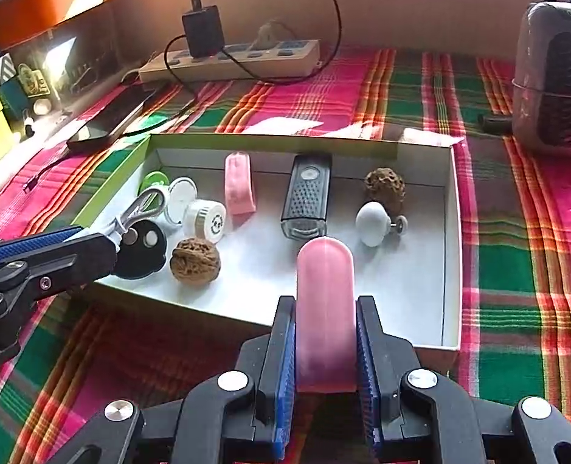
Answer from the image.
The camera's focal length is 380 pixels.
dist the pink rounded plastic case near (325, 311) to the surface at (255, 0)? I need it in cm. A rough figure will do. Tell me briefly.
~53 centimetres
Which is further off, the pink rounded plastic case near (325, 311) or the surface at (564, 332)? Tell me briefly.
Probably the surface at (564, 332).
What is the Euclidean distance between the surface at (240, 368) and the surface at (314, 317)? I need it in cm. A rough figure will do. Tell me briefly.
My estimate is 3 centimetres.
